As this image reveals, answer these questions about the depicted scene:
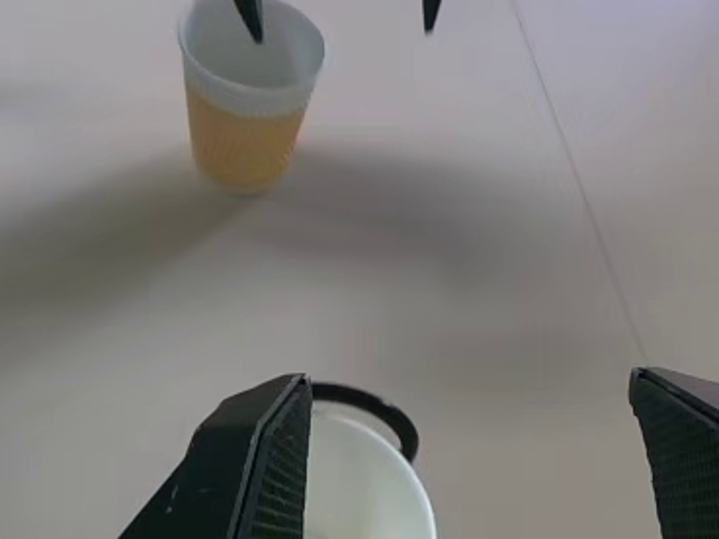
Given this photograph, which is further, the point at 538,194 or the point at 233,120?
the point at 538,194

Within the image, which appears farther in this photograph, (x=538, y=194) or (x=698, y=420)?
(x=538, y=194)

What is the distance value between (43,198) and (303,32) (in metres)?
0.154

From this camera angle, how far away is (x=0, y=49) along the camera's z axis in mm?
441

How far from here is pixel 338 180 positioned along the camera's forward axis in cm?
43.9

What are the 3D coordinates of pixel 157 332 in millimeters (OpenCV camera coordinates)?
(-94, 30, 361)

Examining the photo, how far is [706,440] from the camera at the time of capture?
0.078m

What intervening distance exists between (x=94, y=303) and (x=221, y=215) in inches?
3.18

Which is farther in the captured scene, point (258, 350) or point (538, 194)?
point (538, 194)

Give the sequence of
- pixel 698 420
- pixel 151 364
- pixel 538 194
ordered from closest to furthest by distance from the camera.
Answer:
pixel 698 420
pixel 151 364
pixel 538 194

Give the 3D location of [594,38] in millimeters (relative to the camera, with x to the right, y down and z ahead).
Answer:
(177, -174, 579)

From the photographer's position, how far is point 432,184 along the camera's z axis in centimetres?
45.6

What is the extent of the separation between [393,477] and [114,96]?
0.290m

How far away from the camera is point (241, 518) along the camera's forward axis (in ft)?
0.226

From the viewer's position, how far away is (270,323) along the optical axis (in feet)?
1.238

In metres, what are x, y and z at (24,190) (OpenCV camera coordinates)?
(-0.168, -0.039, 0.392)

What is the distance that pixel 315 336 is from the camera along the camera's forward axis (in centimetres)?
37.9

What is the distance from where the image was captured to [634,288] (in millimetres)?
445

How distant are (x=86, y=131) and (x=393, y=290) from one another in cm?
18.5

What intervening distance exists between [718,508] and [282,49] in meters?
0.358

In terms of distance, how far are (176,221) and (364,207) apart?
102 millimetres

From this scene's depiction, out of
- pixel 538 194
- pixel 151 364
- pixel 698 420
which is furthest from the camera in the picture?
pixel 538 194

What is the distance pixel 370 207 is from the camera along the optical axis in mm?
434
